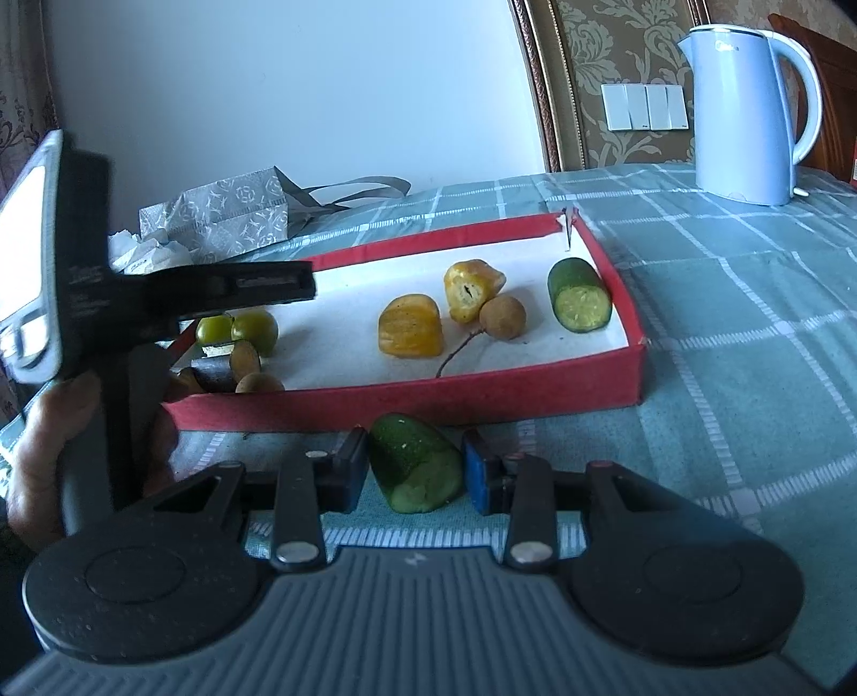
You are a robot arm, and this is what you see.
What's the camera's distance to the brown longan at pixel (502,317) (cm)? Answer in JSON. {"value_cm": 22.3}
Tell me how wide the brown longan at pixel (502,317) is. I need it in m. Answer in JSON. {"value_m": 0.028}
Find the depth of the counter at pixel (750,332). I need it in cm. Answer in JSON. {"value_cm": 17.8}
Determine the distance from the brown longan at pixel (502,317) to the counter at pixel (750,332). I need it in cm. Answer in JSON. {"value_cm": 16.1}
